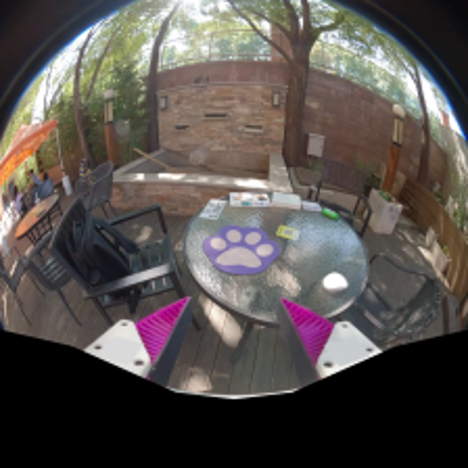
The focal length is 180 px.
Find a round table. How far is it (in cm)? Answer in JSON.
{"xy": [314, 283], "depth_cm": 53.4}
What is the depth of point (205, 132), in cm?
320.3
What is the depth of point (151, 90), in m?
2.52
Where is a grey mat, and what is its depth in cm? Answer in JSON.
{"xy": [247, 247], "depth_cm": 65.8}
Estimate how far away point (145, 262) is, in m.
1.03
